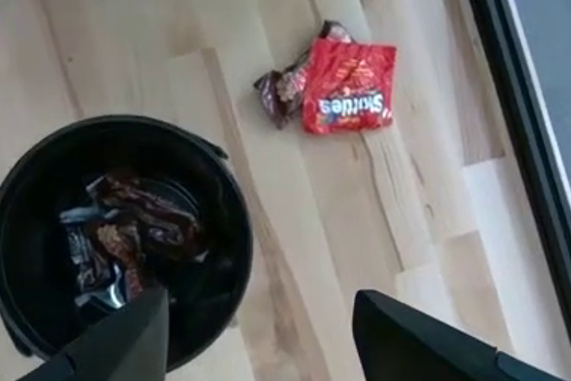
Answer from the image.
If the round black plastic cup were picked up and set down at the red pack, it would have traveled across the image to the right.
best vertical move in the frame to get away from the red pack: down
